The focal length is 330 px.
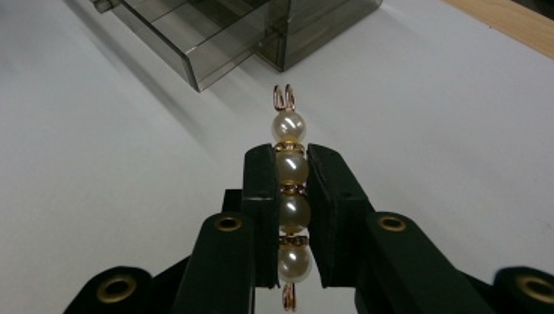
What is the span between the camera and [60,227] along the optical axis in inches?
7.22

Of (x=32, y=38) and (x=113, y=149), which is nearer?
(x=113, y=149)

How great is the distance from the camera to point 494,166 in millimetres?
223

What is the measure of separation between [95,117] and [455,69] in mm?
281

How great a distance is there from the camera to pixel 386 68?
10.49 inches

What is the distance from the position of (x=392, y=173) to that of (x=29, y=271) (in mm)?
220

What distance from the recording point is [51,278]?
0.554ft

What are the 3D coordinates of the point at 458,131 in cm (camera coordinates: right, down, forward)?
(12.9, -1.8, 23.7)

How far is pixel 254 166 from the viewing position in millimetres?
90

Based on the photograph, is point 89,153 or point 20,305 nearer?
point 20,305

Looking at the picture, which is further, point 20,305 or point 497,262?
point 497,262

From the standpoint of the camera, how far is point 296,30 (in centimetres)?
23.0

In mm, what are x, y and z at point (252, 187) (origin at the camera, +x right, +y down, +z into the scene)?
(-6, 7, 80)

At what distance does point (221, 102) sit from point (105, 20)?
14.7 centimetres

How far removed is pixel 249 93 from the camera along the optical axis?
24.4 centimetres

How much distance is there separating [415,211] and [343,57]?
0.136 meters

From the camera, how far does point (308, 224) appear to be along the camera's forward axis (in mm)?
94

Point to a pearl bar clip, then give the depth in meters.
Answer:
[289, 196], 0.094 meters
